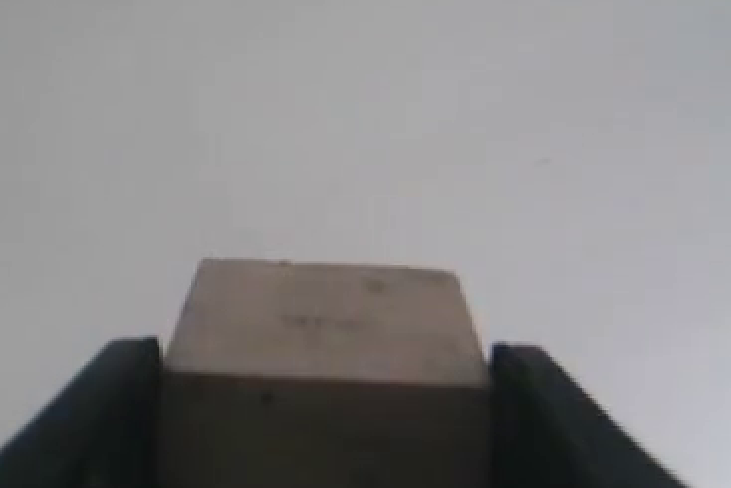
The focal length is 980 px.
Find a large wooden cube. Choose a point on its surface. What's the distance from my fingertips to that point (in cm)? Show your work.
Where the fingertips would meet: at (336, 413), depth ≈ 12.0 cm
Large wooden cube: at (323, 435), depth ≈ 9.8 cm
Forward = object depth - fingertip depth = 9.8 - 12.0 = -2.2 cm
Right of the fingertips ≈ -0.2 cm
Down from the fingertips ≈ -0.4 cm
Straight-line distance = √(forward² + right² + down²) = √((-2.2)² + (-0.2)² + (-0.4)²) = 2.2 cm
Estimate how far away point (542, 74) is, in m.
0.458
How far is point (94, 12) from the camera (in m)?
0.443
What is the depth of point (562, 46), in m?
0.451
